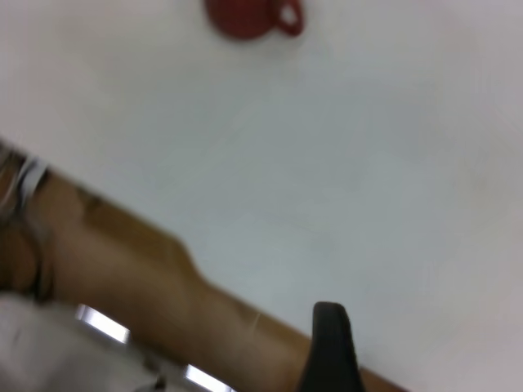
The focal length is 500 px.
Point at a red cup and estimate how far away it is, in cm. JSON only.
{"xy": [242, 20], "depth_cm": 53.5}
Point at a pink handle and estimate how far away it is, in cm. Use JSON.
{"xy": [292, 28], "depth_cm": 57.5}
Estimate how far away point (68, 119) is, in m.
0.573
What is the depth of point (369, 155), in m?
0.555
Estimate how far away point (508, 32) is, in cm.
58.3
